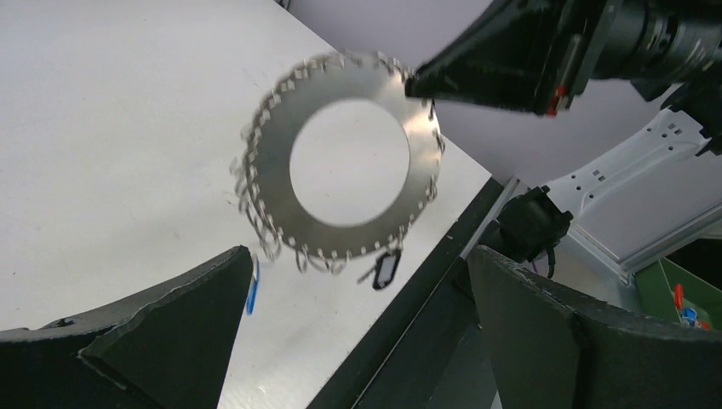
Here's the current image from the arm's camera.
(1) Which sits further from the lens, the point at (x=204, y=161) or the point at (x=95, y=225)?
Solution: The point at (x=204, y=161).
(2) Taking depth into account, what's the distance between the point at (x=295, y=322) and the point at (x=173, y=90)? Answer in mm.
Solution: Roughly 400 mm.
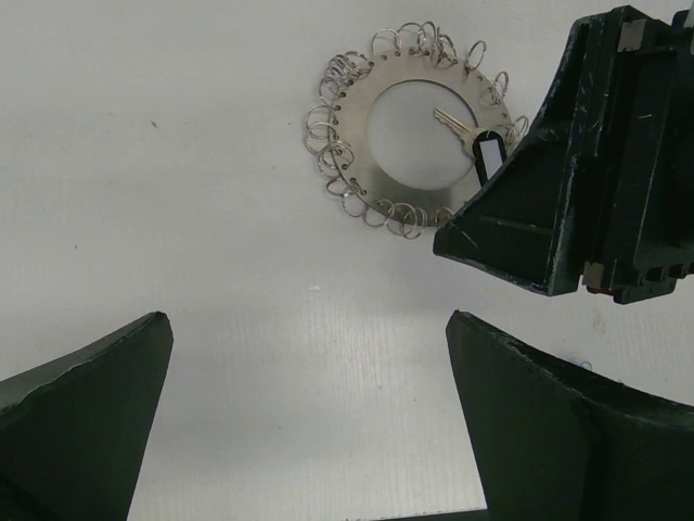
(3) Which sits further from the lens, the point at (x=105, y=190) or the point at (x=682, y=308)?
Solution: The point at (x=682, y=308).
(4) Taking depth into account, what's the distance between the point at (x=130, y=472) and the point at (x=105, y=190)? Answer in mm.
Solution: Roughly 244 mm.
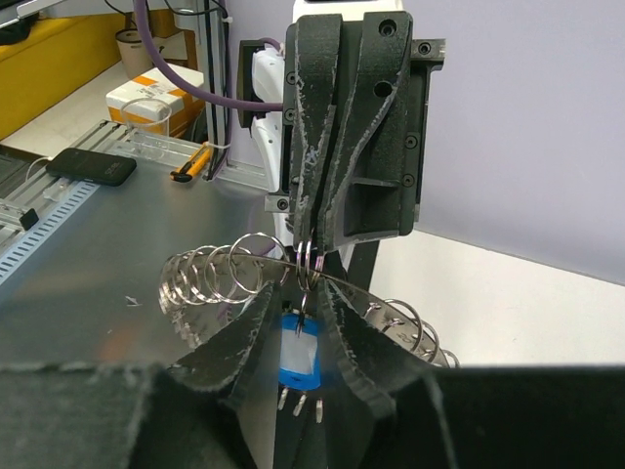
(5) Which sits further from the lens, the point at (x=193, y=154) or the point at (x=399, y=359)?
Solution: The point at (x=193, y=154).
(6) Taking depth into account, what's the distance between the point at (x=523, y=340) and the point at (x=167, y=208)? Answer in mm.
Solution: Roughly 595 mm.
